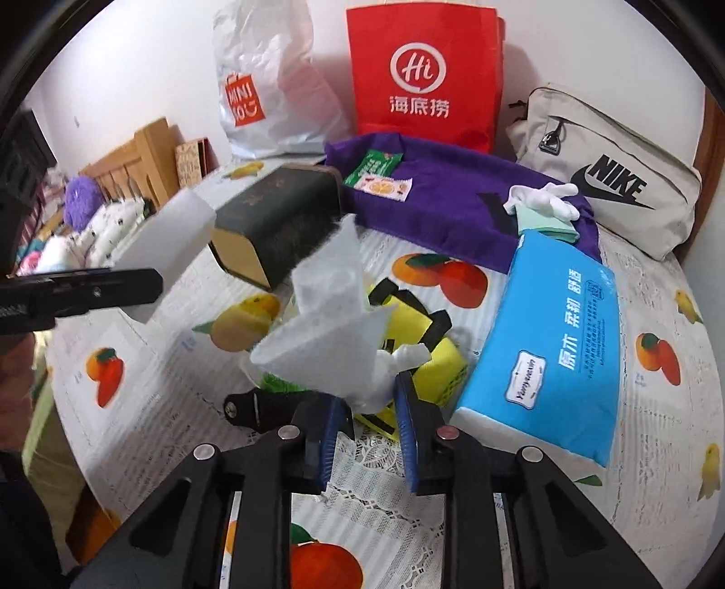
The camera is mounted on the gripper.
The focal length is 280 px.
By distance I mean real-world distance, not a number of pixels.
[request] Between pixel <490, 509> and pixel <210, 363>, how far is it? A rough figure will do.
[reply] 8 in.
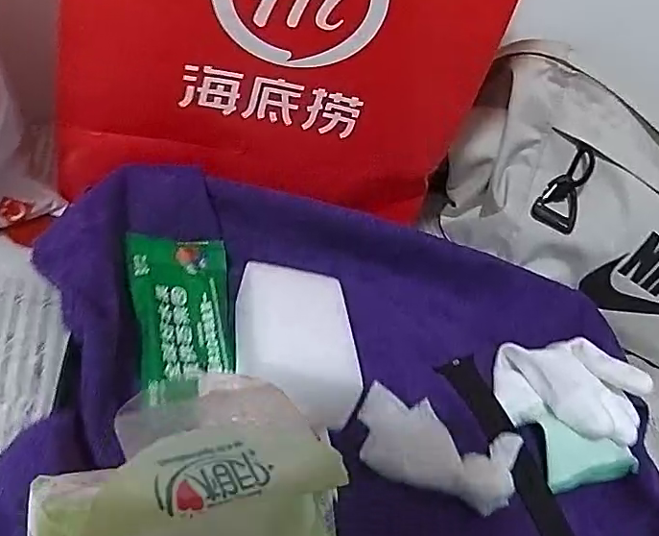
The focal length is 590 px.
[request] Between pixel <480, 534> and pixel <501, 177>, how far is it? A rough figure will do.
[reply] 9 in.
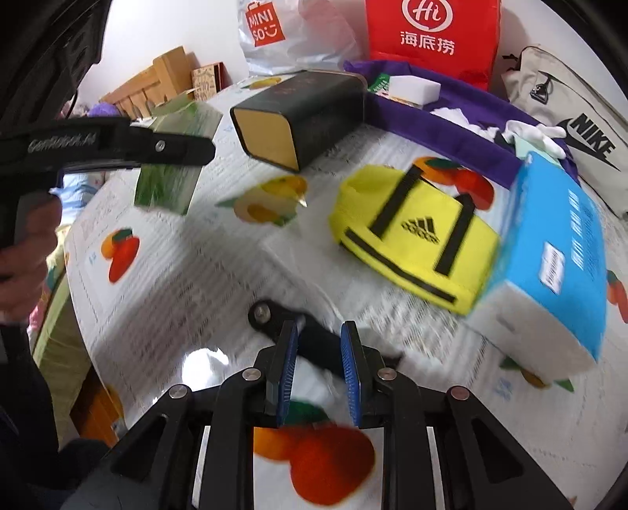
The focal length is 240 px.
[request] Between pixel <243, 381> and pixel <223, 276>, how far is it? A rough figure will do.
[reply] 4 in.
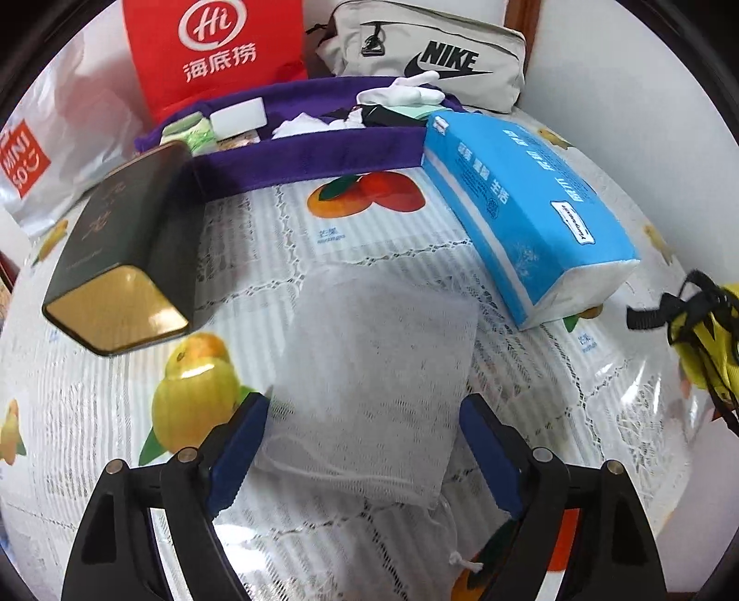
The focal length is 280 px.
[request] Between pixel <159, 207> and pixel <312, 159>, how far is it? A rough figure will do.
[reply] 5 in.
